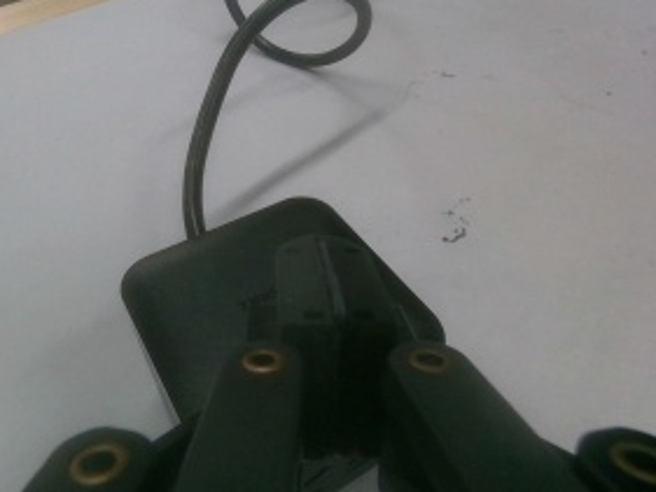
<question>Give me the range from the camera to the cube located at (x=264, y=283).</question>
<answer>9.6 centimeters.</answer>
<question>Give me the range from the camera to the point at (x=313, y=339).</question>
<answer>8.0 centimeters.</answer>
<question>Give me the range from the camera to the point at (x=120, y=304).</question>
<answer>18.0 centimeters.</answer>
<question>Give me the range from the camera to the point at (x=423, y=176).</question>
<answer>24.1 centimeters.</answer>
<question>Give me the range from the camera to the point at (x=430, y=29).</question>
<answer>34.1 centimeters.</answer>
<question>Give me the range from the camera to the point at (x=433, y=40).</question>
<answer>33.0 centimeters.</answer>
